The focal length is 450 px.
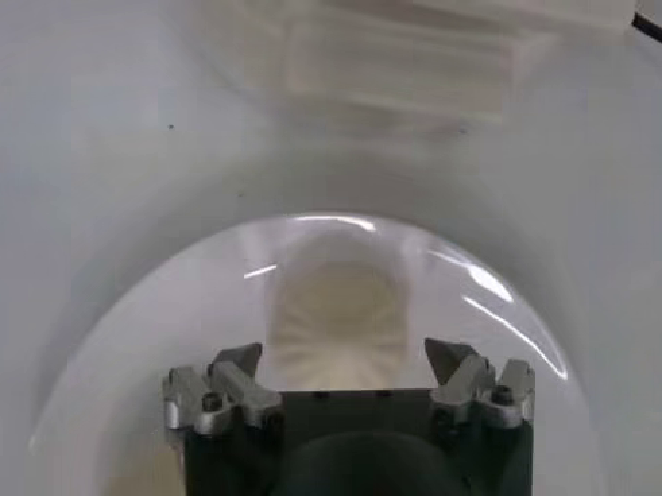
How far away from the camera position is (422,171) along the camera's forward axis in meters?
0.29

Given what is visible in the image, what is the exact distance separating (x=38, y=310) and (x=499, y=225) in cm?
28.9

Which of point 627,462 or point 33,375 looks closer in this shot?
point 33,375

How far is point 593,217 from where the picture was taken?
11.99 inches

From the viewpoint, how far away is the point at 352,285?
10.20 inches

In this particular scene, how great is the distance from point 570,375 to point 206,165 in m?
0.26

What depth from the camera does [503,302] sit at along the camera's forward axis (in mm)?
263

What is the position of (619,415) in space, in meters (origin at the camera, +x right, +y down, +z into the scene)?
(0.191, 0.111, 0.289)

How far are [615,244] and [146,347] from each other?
1.016 ft

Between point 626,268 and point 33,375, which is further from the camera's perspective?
point 626,268

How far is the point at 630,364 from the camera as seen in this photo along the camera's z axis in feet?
0.96

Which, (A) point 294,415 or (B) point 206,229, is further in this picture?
(B) point 206,229

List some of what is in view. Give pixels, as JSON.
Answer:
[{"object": "clear plastic box", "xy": [410, 61]}]

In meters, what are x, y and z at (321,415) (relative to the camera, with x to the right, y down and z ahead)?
(-0.003, 0.058, 0.153)

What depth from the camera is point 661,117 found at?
321 millimetres

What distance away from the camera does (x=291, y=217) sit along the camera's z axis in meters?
0.25

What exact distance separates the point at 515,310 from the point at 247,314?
0.519 feet

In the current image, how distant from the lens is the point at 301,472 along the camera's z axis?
0.12 m
